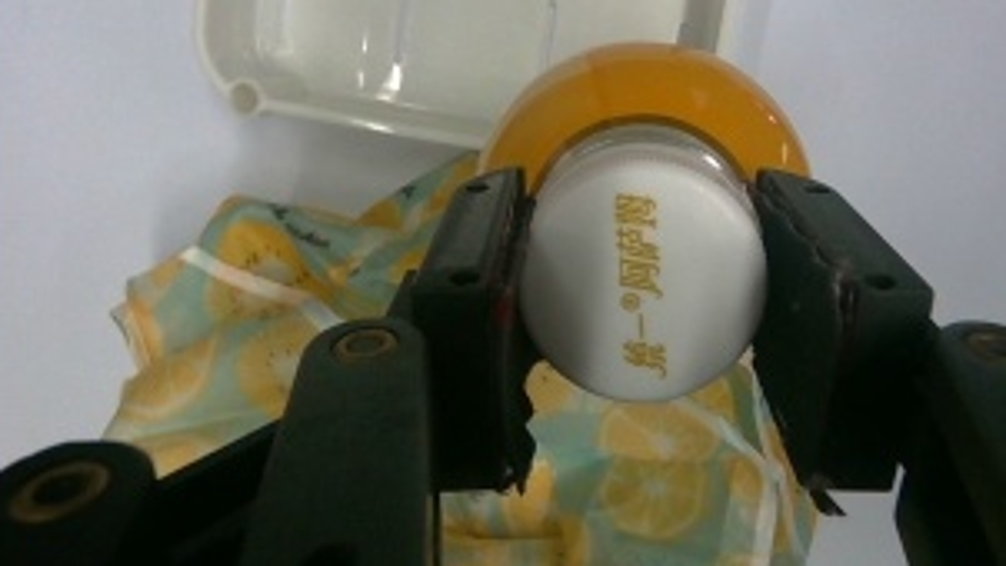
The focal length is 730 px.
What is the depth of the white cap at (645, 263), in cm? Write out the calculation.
Physical size ≈ 3.0 cm
Endpoints: (527, 263), (764, 263)
Apparent size = 764 - 527 = 237 px
Depth = focal length × physical size / apparent size = 730 × 3.0 / 237 = 9.2 cm
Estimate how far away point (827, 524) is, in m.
0.33
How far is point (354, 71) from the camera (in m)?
0.32
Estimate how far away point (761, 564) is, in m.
0.29
